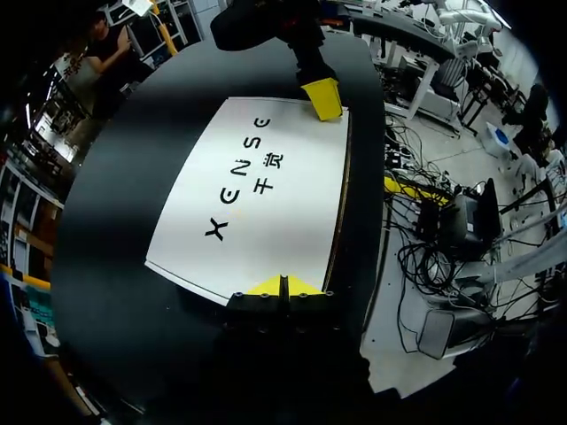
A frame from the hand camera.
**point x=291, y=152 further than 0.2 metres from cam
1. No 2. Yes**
1. No

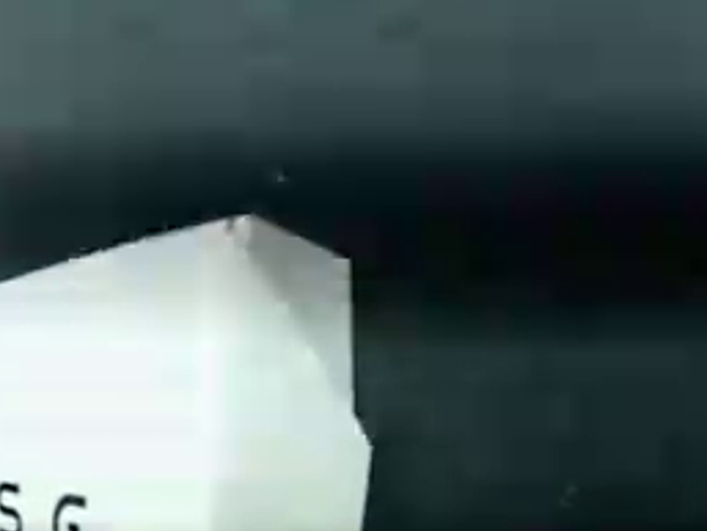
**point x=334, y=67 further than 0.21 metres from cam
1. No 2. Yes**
1. No

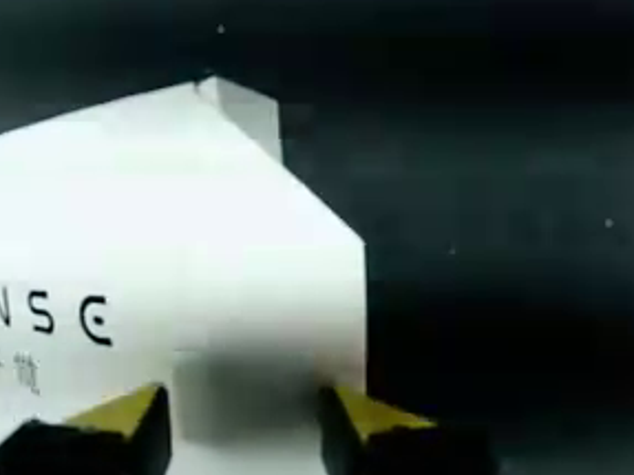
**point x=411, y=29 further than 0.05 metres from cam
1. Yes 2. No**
1. Yes

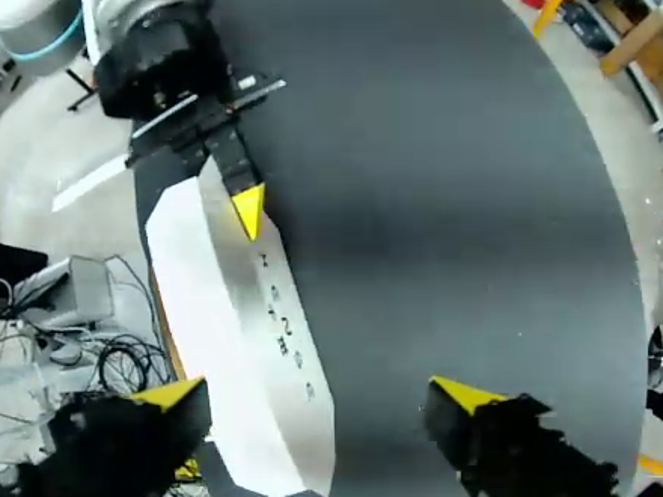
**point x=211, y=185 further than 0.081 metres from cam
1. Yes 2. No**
1. Yes

